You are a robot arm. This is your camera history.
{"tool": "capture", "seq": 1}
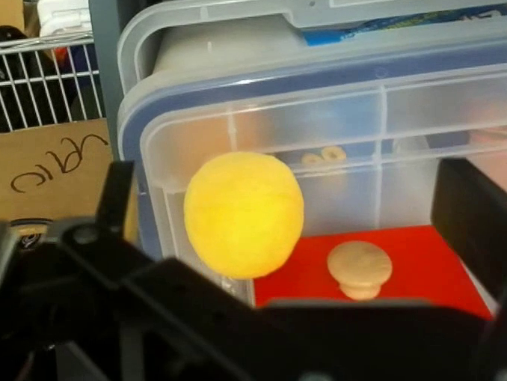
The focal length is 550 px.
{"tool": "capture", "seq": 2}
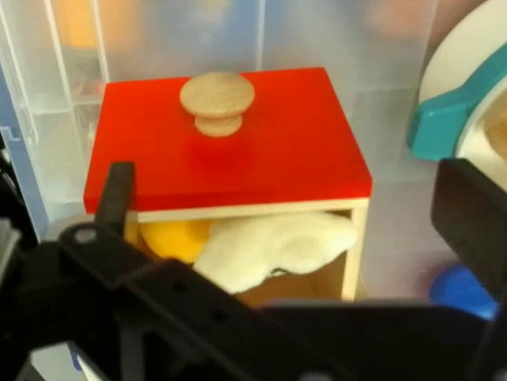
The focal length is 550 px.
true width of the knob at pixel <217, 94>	3.0 centimeters.
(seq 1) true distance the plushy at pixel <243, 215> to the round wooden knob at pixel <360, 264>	7.6 centimeters.
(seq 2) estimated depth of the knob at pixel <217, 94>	23.6 centimeters.
